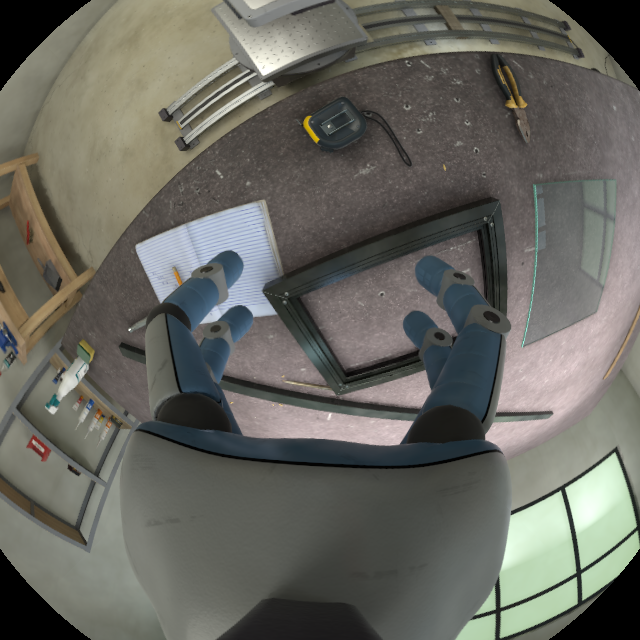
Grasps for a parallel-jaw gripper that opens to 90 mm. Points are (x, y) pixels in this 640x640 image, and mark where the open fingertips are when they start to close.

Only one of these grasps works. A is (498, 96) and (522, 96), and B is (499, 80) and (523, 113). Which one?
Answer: A

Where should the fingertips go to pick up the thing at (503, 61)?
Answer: [[491, 91], [525, 92]]

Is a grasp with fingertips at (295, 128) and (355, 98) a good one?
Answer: Yes

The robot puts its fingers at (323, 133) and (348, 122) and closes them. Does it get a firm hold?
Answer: No

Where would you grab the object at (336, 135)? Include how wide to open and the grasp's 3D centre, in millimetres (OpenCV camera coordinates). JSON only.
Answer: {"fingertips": [[307, 146], [365, 111]], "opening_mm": 88, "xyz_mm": [20, -235, 222]}

